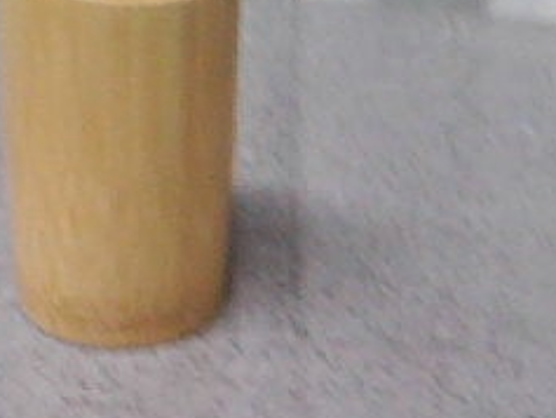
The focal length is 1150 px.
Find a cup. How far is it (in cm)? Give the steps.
Location: (95, 205)
Edge pixels: (5, 127), (233, 127)
Size in pixels = 233 - 5 = 228 px
Real size ~ 7.4 cm
Distance = focal length * real size / size in pixels = 1150 * 7.4 / 228 = 37.3 cm
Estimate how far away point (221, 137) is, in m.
0.380
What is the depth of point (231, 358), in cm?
40.3
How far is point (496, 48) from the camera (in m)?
0.642
